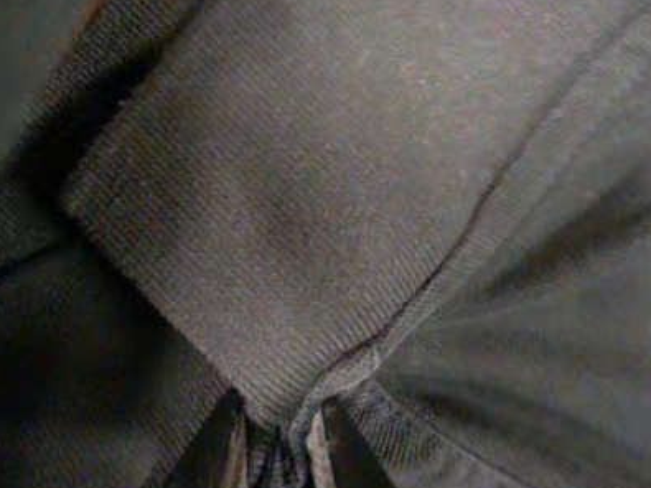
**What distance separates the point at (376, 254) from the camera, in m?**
approximately 0.107 meters

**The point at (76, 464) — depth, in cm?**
approximately 10.0 centimeters

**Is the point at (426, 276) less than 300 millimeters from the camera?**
yes

